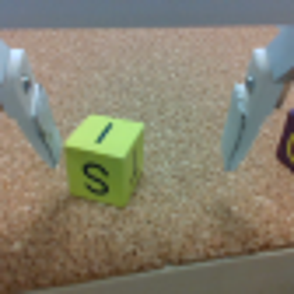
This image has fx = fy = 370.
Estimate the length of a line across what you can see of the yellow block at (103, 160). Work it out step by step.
Physical size ≈ 4.7 cm
Endpoints: (103, 117), (103, 201)
Size in pixels = 201 - 117 = 84 px
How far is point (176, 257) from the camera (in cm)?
18.0
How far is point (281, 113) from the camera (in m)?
0.295
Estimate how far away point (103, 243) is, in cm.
18.5
